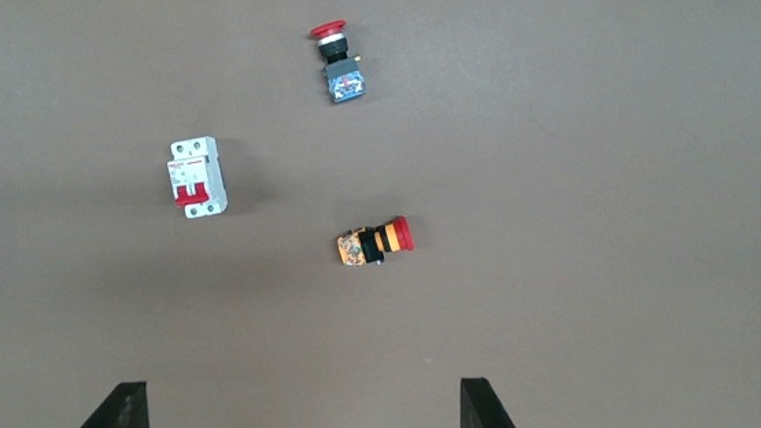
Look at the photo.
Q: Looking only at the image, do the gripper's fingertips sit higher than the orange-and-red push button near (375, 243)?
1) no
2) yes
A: 1
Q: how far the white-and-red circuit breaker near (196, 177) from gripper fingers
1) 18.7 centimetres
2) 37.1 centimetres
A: 2
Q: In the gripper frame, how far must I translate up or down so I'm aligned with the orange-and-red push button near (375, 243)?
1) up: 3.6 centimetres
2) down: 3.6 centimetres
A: 2
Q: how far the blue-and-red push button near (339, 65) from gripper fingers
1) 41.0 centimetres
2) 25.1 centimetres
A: 1
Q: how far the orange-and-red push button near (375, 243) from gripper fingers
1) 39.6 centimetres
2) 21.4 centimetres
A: 1
